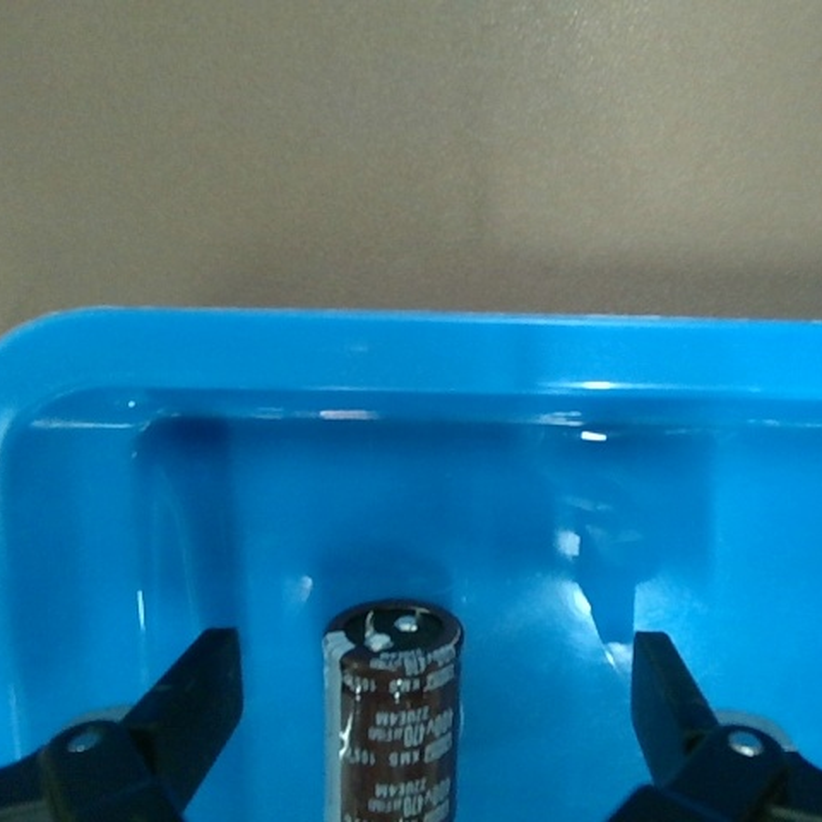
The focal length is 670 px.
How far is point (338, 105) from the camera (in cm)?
14.2
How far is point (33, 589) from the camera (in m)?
0.133
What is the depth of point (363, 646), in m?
0.137
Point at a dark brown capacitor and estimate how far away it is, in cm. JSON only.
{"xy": [394, 713], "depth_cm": 13.3}
